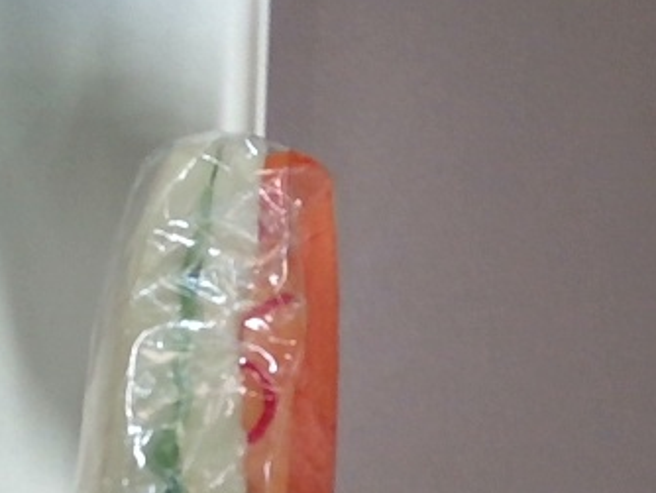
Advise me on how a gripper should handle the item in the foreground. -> Grip it gently across its sides, since the loose, shiny plastic may slip or tear and the contents may be soft.
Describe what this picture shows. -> A blurry close-up shows a plastic-wrapped item with a pale side, a green line and an orange side with red markings, in front of a pale surface on the left and a plain grey-brown one on the right.
Where along the depth axis is the point at pixel (205, 456), counting from the camera in millimetres? -> ~118 millimeters
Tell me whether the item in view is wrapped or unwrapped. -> It appears to be wrapped in clear, shiny, wrinkled plastic.
the spot at (132, 150) further than 100 millimeters from cam
Yes or no? -> Yes
